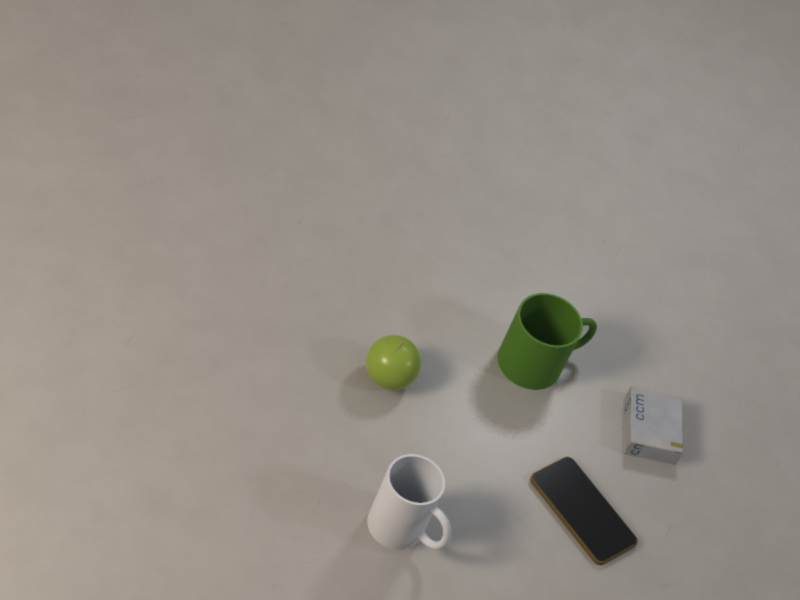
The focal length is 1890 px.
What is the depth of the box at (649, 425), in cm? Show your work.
Physical span: about 7.5 cm
Opposite edges: (624, 425), (681, 425)
Apparent span = 681 - 624 = 57 px
Distance = focal length * physical span / apparent span = 1890 * 7.5 / 57 = 248.7 cm
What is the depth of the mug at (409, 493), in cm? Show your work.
Physical span: about 11.4 cm
Opposite edges: (409, 454), (409, 547)
Apparent span = 547 - 454 = 93 px
Distance = focal length * physical span / apparent span = 1890 * 11.4 / 93 = 231.7 cm
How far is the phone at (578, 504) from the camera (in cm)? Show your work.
Physical span: about 14.2 cm
Opposite edges: (548, 466), (619, 555)
Apparent span = sqrt((619 - 548)^2 + (555 - 466)^2) = 114 px
Distance = focal length * physical span / apparent span = 1890 * 14.2 / 114 = 235.4 cm
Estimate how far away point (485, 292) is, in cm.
252.3
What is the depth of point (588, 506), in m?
2.34
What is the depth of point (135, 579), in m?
2.13
